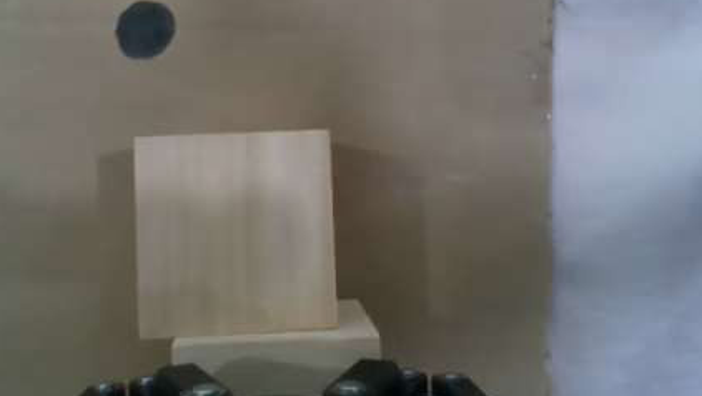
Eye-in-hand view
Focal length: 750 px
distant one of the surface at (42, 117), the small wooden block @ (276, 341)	the surface at (42, 117)
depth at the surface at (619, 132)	0.304 m
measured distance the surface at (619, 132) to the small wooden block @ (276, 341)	0.183 m
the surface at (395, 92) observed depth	0.290 m
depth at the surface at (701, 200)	0.308 m
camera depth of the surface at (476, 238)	0.296 m
